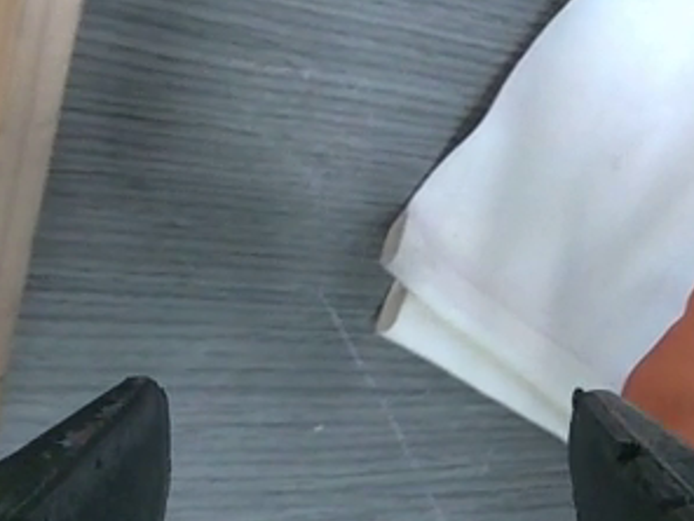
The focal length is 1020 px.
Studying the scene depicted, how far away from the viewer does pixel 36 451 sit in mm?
115

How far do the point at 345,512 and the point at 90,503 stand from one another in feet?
0.367

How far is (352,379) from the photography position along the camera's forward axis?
205 mm

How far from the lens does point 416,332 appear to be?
20.6cm

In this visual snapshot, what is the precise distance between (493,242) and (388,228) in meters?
0.024

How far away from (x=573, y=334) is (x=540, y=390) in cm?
1.5

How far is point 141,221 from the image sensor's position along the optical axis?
0.176 m

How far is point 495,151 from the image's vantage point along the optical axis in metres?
0.201

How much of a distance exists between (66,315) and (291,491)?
6.1 cm

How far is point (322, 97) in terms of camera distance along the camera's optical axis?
183 mm

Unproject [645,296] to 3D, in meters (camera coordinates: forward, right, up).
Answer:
(0.231, 0.069, -0.008)

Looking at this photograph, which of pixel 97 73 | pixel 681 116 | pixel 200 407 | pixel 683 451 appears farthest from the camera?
pixel 681 116

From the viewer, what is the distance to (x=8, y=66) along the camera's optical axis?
0.374ft

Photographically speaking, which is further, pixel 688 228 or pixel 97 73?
pixel 688 228

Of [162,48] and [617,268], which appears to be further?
[617,268]

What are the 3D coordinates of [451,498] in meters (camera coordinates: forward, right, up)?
(0.226, 0.024, -0.054)

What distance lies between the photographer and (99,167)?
17.0 centimetres
